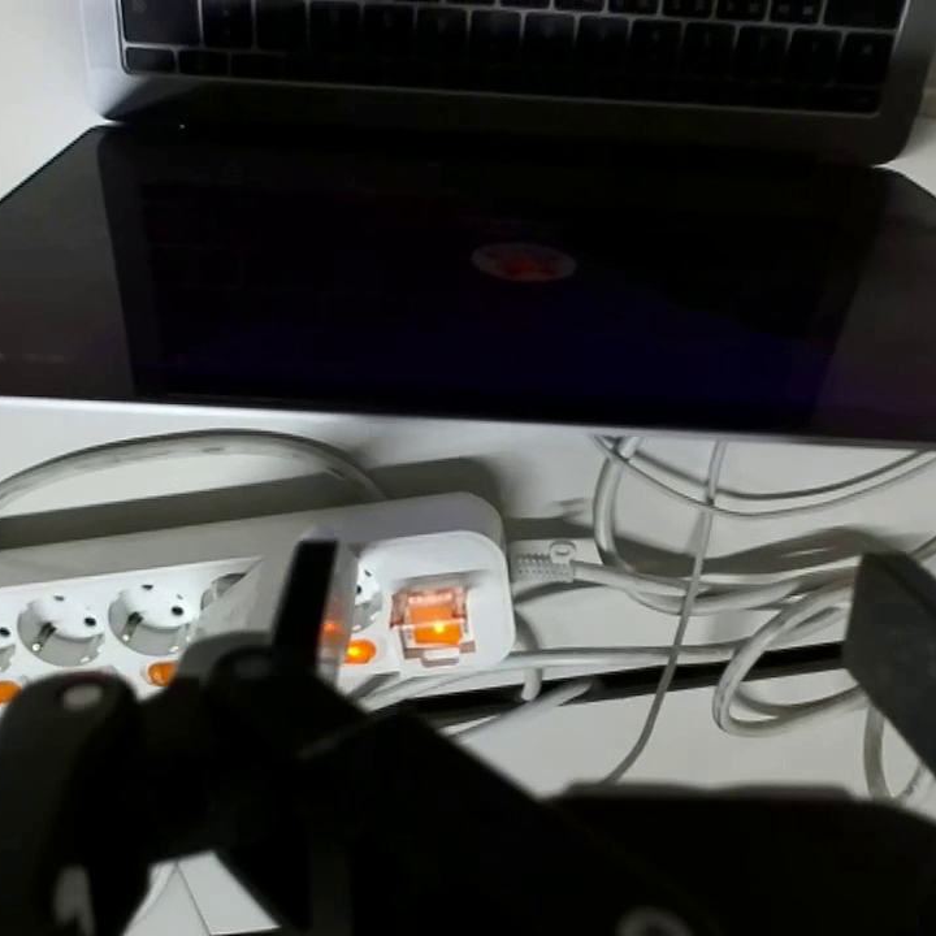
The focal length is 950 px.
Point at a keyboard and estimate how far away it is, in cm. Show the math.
Location: (714, 53)
Opposite edges: (124, 57), (891, 57)
Span in the image = 891 - 124 = 767 px
Physical span ≈ 27.5 cm
Distance from the camera = focal length · physical span / span in the image = 950 · 27.5 / 767 = 34.1 cm
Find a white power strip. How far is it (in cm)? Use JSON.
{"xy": [21, 615], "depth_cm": 42.8}
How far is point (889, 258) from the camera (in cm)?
27.8
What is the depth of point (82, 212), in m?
0.272
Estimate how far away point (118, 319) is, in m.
0.213
